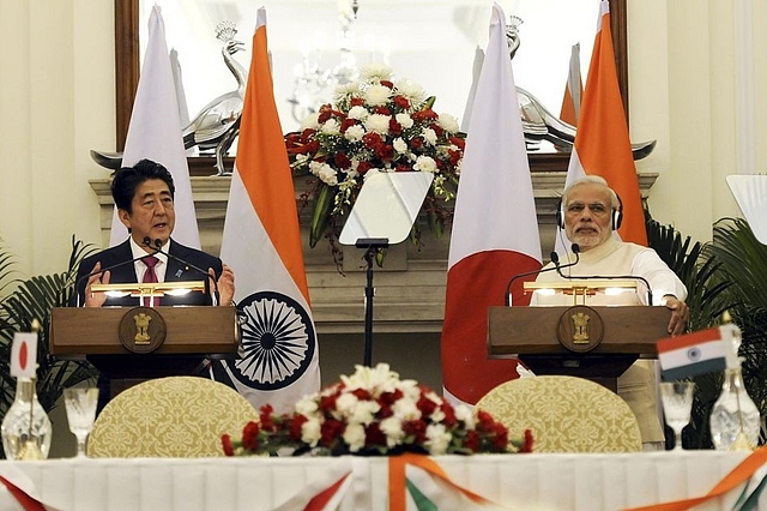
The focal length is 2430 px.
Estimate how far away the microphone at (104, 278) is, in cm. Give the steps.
Edge pixels: (76, 290), (157, 278)
Physical span parallel to the image plane ≈ 26.2 cm
Span in pixels = √((157 - 76)² + (290 - 278)²) = 82 px
Depth = focal length · physical span / span in pixels = 2430 · 26.2 / 82 = 776.4 cm
